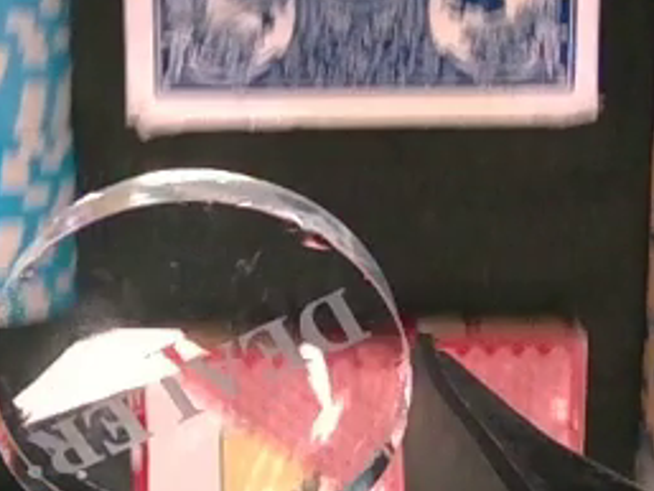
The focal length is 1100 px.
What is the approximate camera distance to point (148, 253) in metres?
0.133

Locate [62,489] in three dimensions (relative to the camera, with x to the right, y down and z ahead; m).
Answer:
(-0.034, 0.031, 0.135)

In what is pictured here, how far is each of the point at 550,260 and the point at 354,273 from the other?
0.097m

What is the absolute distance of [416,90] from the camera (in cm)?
21.3

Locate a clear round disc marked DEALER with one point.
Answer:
(197,362)

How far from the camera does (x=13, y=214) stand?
20.9cm

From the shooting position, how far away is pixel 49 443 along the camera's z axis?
135 mm

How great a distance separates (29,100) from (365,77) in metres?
0.065

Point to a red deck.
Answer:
(510, 372)

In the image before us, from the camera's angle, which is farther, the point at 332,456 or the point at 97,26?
the point at 97,26

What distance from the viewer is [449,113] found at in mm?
214

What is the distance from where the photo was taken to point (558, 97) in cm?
21.4

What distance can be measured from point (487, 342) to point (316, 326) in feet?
0.298

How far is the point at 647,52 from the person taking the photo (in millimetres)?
217

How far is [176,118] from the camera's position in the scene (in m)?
0.214

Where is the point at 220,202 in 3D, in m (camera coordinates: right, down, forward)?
(-0.013, -0.005, 0.134)

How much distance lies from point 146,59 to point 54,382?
94mm
